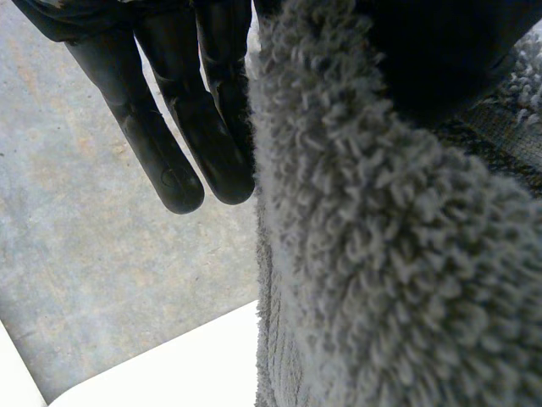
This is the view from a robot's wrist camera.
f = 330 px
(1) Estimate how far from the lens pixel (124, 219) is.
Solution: 67.3 cm
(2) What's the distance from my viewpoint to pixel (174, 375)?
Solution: 59.0 cm
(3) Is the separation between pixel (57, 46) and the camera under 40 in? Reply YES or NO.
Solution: YES
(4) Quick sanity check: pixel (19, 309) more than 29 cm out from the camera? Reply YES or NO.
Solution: YES
